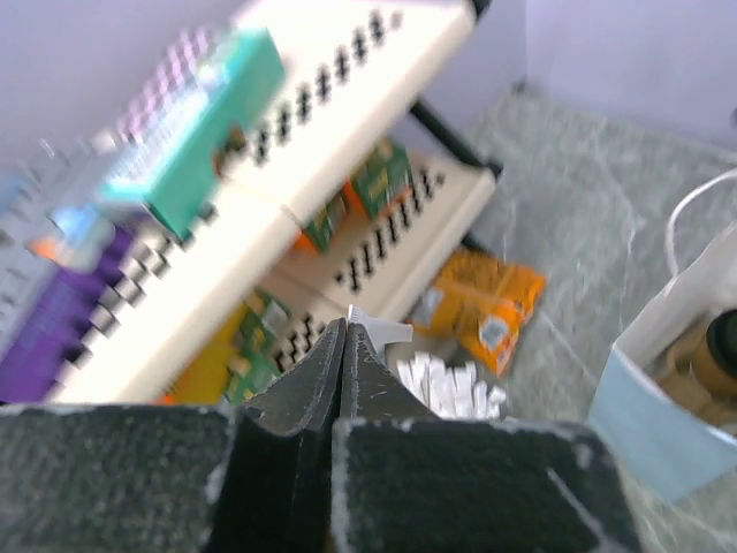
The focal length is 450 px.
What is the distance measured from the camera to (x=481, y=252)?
27.32 inches

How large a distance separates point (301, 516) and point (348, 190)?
0.477 meters

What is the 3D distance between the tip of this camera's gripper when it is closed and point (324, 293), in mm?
361

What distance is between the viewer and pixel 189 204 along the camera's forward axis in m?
0.312

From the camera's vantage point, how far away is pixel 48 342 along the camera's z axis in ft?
0.898

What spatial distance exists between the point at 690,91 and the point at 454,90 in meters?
0.384

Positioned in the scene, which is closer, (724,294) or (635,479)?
(635,479)

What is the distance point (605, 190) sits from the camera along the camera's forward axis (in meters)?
0.740

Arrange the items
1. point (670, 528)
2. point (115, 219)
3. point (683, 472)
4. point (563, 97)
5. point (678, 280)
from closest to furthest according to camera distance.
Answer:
point (115, 219) < point (678, 280) < point (683, 472) < point (670, 528) < point (563, 97)

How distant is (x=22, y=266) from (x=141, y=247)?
0.232 ft

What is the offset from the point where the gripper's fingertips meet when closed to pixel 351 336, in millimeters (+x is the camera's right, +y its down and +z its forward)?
(2, -1, -21)

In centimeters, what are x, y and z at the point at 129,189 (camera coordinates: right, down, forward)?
(-15.5, -5.9, 29.2)

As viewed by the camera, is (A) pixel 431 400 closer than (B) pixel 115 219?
No

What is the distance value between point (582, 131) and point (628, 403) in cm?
59.1

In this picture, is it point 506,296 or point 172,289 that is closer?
point 172,289

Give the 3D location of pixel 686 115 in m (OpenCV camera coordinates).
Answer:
(0.547, -0.280, 0.762)

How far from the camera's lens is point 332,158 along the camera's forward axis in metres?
0.316

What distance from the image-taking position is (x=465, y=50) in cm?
79.2

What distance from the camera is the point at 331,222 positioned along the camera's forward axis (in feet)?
1.746

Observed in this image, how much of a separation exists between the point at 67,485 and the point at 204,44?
440mm

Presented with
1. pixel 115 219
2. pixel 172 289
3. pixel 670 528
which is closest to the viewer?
pixel 172 289

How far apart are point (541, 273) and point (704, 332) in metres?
0.220

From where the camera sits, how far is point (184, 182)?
30.8 centimetres

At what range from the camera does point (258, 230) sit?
0.294m

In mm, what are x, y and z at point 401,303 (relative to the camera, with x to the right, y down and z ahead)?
(36, 26, 477)

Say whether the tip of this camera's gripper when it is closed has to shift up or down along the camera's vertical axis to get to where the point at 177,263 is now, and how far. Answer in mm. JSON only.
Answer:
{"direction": "up", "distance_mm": 28}

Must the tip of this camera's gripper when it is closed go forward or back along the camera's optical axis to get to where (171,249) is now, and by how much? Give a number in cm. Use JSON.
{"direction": "forward", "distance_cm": 16.1}
